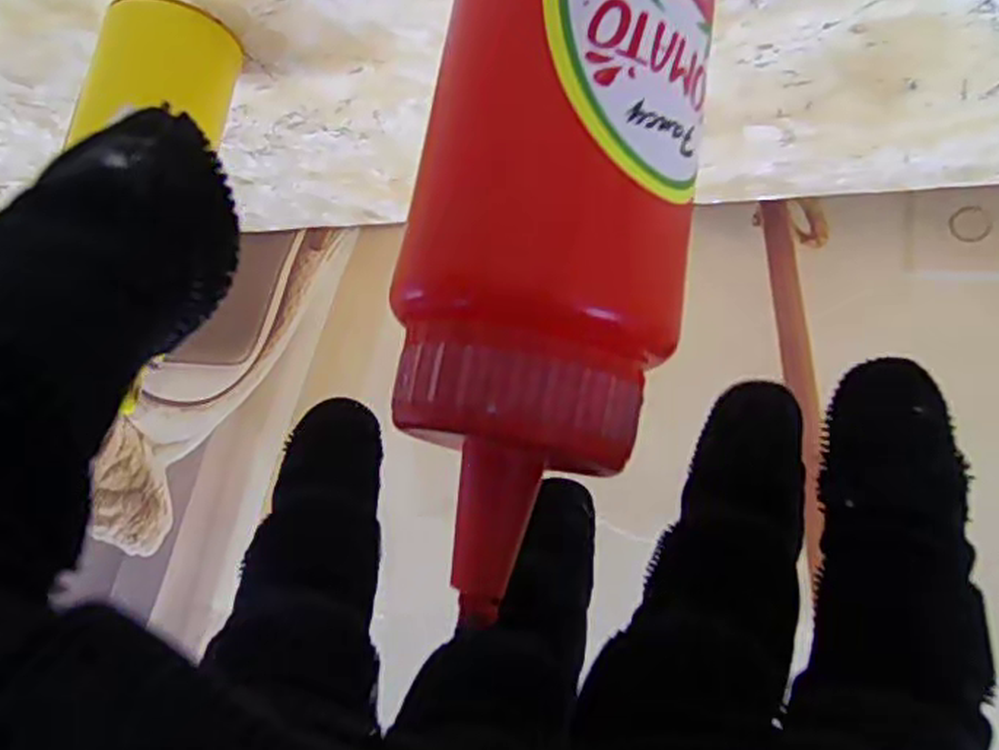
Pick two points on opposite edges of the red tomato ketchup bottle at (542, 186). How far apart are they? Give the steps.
Actual size ≈ 4.3 cm
Endpoints: (417, 173), (693, 203)
Apparent size = √((693 - 417)² + (203 - 173)²) = 278 px
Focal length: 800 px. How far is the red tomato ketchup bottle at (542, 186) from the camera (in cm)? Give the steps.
Depth = focal length · actual size / apparent size = 800 · 4.3 / 278 = 12.4 cm
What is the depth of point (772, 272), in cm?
34.7
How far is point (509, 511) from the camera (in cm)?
11.5
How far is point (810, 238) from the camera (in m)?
0.339
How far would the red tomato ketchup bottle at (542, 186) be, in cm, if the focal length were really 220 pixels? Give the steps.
Depth = focal length · actual size / apparent size = 220 · 4.3 / 278 = 3.4 cm
